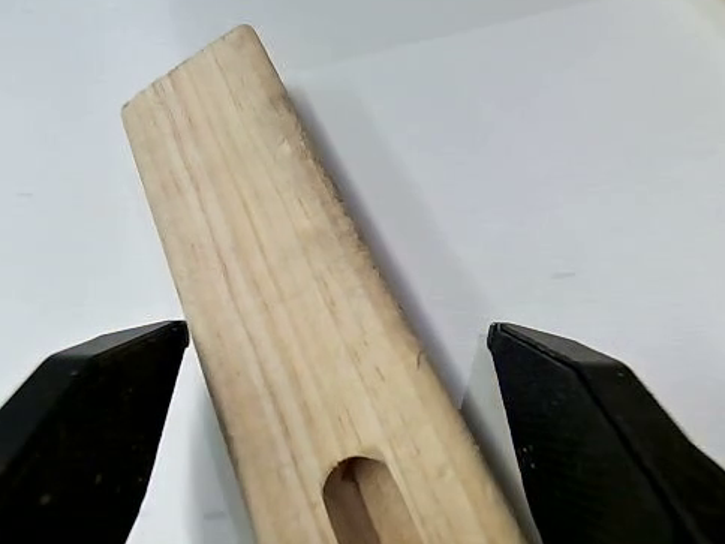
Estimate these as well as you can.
Operator: Order the surface at (385,180) and the long mortise near (372,535) by distance to the camera: which is closest? Reply in plain English.
Robot: Checking the surface at (385,180) against the long mortise near (372,535), the one with less depth is the long mortise near (372,535).
Operator: Tell me if the surface at (444,490) is beyond 3.2cm from the camera. (yes/no)
Robot: yes
Operator: Give the depth of the surface at (462,451) relative to the camera. Measure in cm. A rough figure will do. Reply in plain English.
Robot: The camera sees the surface at (462,451) at a depth of 8cm.
Operator: Find the distance between the surface at (334,201) and the camera. Measure in cm. A rough figure will do. Reply in plain English.
Robot: From the viewpoint of this photo, the surface at (334,201) is 10cm away.
Operator: Can you tell if the surface at (334,394) is more than 18cm away from the camera? (yes/no)
Robot: no
Operator: Tell me which of the surface at (348,340) and the surface at (531,225) is more distant from the lens. Reply in plain English.
Robot: Of the surface at (348,340) and the surface at (531,225), the one sitting further away is the surface at (531,225).
